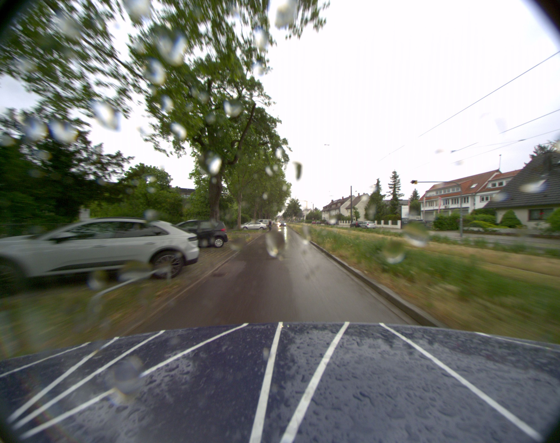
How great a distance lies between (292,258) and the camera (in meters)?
8.92

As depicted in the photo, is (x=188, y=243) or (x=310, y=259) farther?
(x=310, y=259)

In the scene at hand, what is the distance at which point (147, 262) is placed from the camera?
5015 millimetres

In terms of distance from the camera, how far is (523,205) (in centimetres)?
2017

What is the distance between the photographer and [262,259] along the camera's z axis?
8.78 meters

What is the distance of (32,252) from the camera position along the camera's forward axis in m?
3.96

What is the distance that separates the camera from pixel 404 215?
113ft

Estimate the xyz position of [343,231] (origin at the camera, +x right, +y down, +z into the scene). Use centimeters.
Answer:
(896, 109, 2820)

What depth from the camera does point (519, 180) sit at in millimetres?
23104

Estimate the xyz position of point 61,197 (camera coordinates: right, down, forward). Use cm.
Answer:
(-1022, -120, 917)

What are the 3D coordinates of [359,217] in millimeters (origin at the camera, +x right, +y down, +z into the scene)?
(22597, -1932, 56517)

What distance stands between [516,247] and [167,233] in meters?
14.5

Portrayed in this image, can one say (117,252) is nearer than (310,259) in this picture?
Yes

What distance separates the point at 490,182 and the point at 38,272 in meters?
65.6

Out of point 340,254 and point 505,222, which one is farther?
point 505,222

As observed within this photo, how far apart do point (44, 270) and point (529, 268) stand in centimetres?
1304

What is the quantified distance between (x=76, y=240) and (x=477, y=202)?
214 feet

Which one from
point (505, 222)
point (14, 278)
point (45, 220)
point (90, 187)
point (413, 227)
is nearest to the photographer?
point (14, 278)

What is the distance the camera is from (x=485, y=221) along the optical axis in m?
21.7

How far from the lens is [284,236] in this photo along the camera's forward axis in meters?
20.3

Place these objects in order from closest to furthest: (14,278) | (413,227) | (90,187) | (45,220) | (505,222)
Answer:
1. (14,278)
2. (45,220)
3. (90,187)
4. (505,222)
5. (413,227)

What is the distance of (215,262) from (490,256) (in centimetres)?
1211

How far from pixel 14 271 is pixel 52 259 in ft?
2.60
